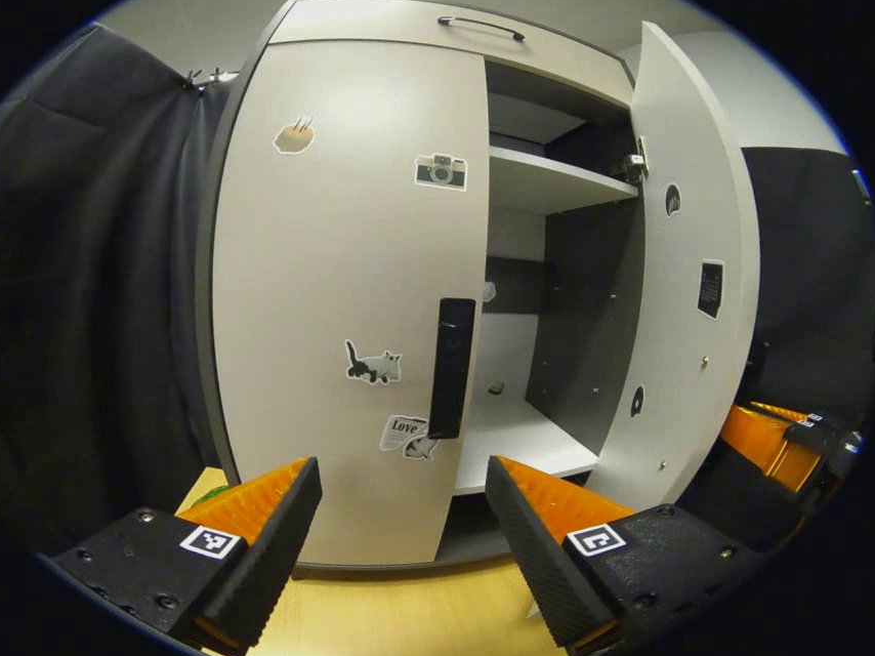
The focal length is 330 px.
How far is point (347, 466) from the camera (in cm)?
31.4
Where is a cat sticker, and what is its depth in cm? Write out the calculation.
Location: (377, 369)
Edge pixels: (348, 359), (400, 372)
Size in pixels = √((400 - 348)² + (372 - 359)²) = 54 px
Actual size ≈ 4.9 cm
Depth = focal length × actual size / size in pixels = 330 × 4.9 / 54 = 29.9 cm
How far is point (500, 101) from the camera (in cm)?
36.8
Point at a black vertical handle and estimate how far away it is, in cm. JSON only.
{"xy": [455, 308], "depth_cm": 25.4}
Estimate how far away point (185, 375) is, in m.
0.720
